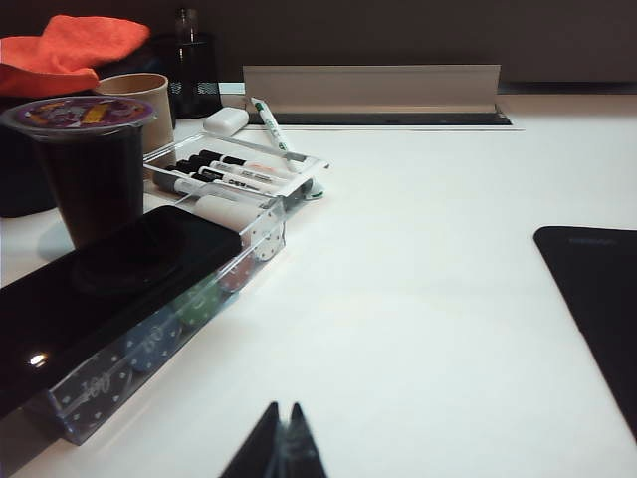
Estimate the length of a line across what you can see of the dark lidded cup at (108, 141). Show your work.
True size ~ 8.0 cm
Edges: (48, 178), (154, 114)
Size in pixels = sqrt((154 - 48)**2 + (178 - 114)**2) = 124 px
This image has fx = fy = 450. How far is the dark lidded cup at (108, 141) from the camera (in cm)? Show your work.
Depth = focal length * true size / size in pixels = 450 * 8.0 / 124 = 29.0 cm
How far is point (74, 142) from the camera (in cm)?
28.1
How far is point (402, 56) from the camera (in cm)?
65.6
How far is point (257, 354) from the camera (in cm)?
27.6
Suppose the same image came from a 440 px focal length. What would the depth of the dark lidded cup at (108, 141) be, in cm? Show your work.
Depth = focal length * true size / size in pixels = 440 * 8.0 / 124 = 28.4 cm
